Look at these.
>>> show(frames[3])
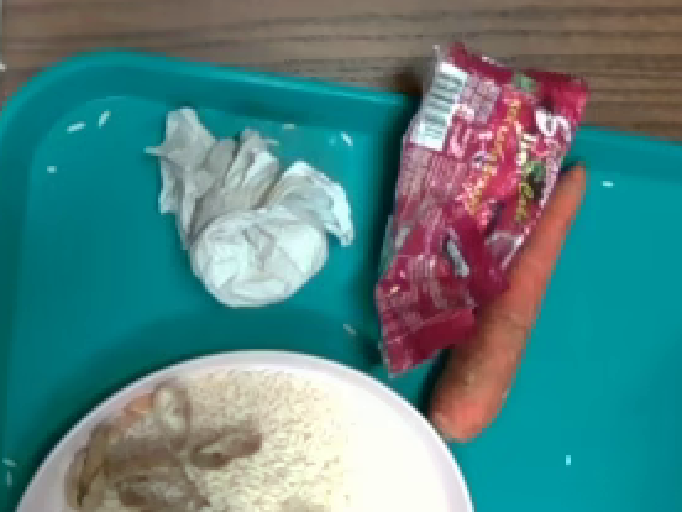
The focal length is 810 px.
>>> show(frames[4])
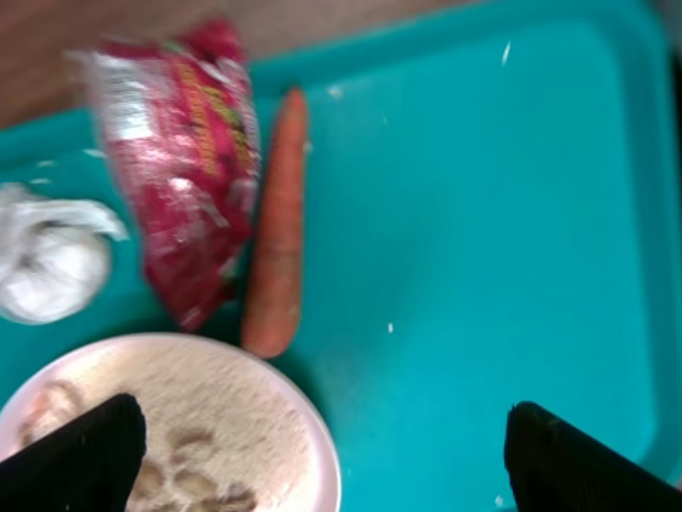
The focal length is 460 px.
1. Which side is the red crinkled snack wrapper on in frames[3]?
right
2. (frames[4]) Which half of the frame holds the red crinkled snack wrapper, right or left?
left
